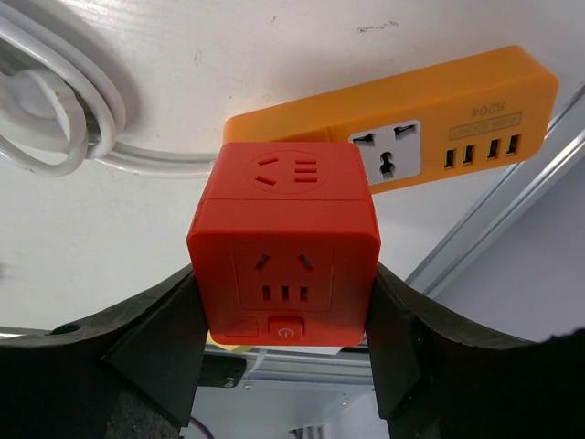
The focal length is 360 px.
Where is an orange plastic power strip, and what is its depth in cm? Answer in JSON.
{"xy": [473, 113], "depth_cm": 16.2}
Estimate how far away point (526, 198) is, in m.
0.269
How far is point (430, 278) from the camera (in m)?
0.335
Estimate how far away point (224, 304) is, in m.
0.122
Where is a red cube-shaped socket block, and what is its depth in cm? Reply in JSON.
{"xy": [283, 240], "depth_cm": 10.6}
